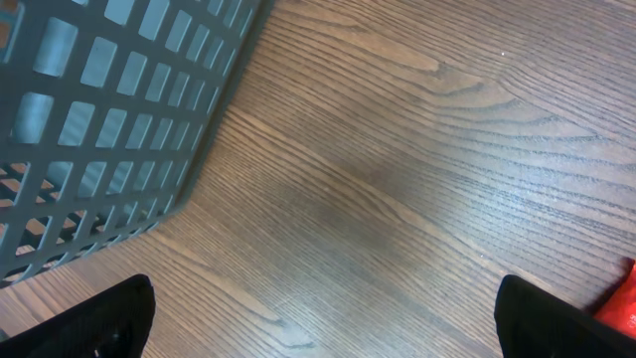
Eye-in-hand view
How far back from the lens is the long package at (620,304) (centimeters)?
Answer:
23.8 cm
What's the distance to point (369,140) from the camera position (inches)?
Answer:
11.7 in
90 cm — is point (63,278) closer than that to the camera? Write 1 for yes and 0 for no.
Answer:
1
